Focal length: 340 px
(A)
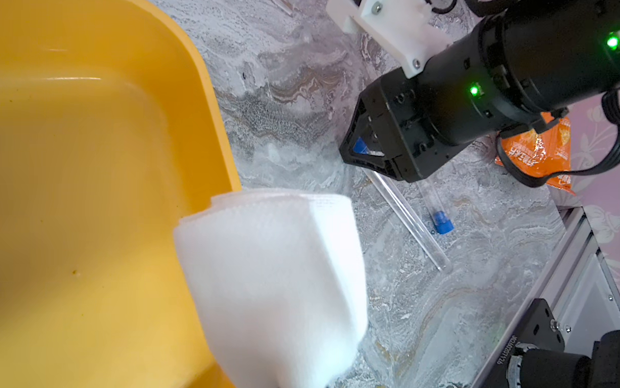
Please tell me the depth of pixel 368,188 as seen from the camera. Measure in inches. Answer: 12.7 inches
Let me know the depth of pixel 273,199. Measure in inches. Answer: 3.5 inches
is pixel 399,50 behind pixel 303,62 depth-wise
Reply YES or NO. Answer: NO
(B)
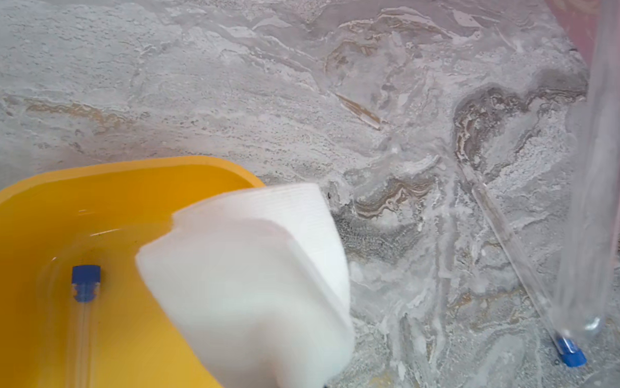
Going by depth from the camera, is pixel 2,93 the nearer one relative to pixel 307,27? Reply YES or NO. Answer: YES
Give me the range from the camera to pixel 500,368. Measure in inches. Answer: 10.9 inches
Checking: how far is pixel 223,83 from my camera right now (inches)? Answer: 11.6 inches
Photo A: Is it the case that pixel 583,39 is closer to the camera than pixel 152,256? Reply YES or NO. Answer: YES
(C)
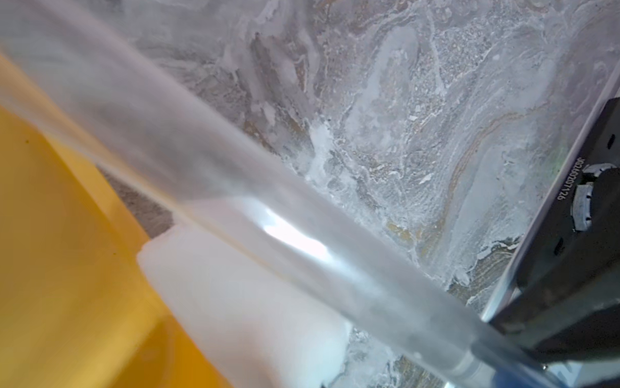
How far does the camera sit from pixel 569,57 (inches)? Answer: 11.8 inches
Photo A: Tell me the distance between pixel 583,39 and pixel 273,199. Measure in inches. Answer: 6.0 inches
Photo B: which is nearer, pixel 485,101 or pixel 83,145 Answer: Pixel 83,145
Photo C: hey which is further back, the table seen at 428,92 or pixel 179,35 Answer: The table seen at 428,92
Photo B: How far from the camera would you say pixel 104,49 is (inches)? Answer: 10.9 inches
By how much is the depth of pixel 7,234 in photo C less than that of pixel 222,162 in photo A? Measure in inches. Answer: 2.0 inches
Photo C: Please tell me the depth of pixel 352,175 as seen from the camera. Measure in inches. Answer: 8.2 inches
